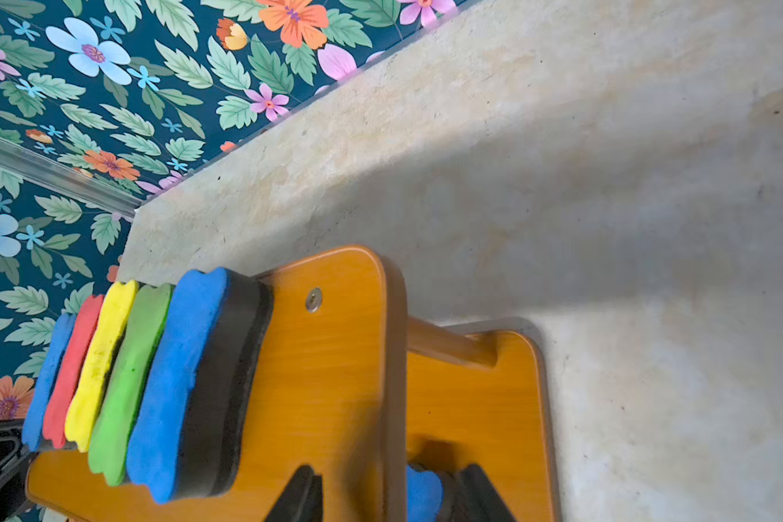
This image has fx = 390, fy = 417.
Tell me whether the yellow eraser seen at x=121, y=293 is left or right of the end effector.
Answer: left
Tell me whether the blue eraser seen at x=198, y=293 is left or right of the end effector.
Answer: left
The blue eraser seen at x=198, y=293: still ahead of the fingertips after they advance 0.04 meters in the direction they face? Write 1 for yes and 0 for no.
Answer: 1
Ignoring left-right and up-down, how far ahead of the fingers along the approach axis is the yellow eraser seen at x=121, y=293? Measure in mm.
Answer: 98 millimeters
